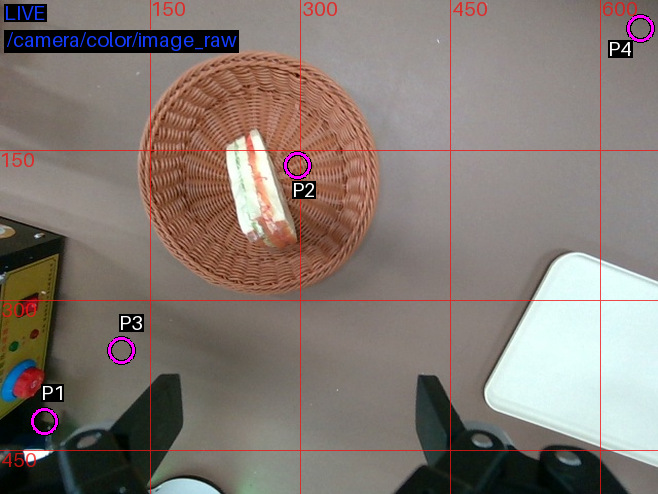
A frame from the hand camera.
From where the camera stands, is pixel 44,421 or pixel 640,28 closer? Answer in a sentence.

Comparing pixel 44,421 with pixel 640,28, the nearer to the camera is pixel 640,28.

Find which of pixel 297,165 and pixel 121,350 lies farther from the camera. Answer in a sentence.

Of pixel 297,165 and pixel 121,350, the one sitting further away is pixel 121,350.

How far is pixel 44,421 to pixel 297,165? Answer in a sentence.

The Euclidean distance from pixel 44,421 to pixel 297,165 measures 60 centimeters.

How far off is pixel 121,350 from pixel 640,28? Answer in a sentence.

The 3D distance between pixel 640,28 and pixel 121,350 comes to 83 centimeters.

